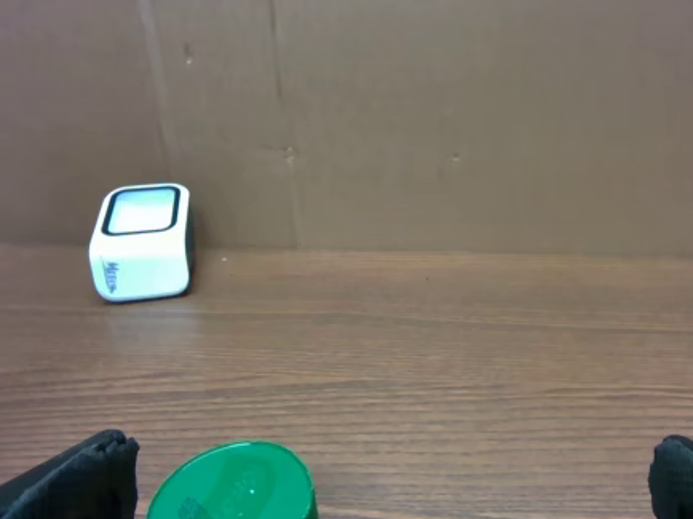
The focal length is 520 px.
Along the line the hand is pointing, how far ahead of the fingertips does the green ribbed lid at <233, 505> lie?
Approximately 0.076m

Right or left: which way to slide the gripper toward the green ribbed lid at <233, 505>?
Left

